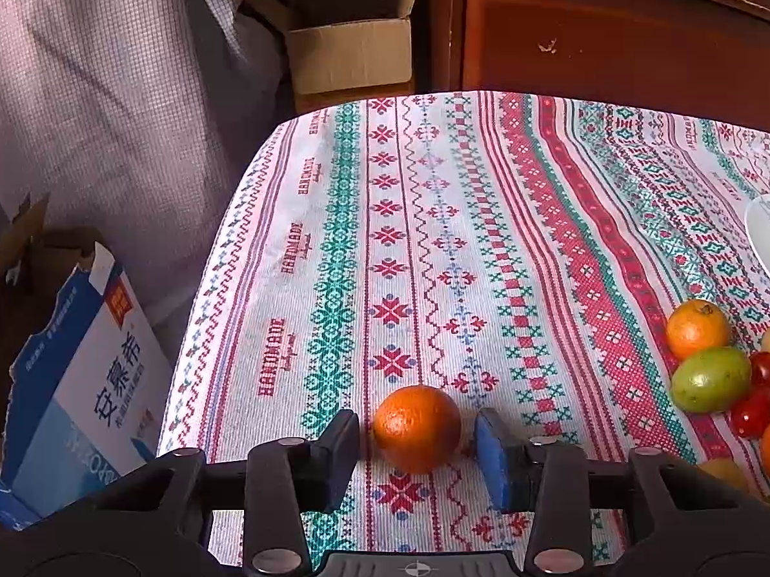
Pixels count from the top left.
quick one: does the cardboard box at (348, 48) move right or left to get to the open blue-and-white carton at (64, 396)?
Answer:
left
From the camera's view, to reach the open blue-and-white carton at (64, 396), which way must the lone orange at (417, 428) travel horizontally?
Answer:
left
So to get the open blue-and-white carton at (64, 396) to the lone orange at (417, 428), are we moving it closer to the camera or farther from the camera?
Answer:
closer
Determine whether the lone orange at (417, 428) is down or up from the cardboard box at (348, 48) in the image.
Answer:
down
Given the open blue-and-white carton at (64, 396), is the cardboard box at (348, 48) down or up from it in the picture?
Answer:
up
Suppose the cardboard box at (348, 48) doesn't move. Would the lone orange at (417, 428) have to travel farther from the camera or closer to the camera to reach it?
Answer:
farther
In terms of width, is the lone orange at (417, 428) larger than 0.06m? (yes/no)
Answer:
No
